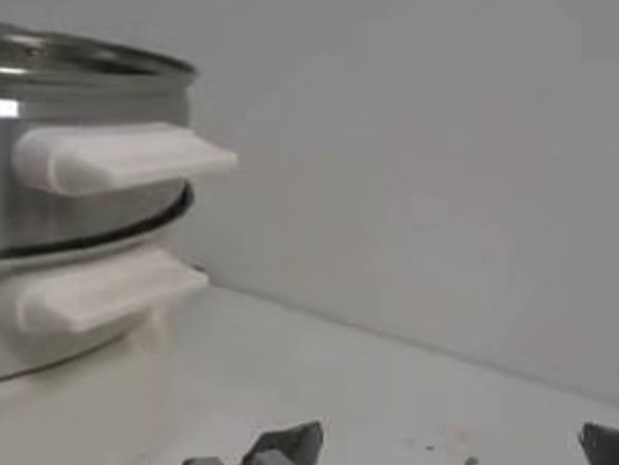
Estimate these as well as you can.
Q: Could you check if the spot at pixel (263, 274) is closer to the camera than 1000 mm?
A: Yes.
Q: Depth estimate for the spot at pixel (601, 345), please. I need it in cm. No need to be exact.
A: It's about 53 cm away.
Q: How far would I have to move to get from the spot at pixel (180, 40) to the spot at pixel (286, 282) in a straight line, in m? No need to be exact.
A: My estimate is 0.24 m.
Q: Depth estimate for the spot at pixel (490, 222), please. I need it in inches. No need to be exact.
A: The spot at pixel (490, 222) sits about 22 in away.
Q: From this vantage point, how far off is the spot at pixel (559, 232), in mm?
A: Depth: 531 mm.
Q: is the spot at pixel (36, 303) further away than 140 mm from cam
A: Yes.
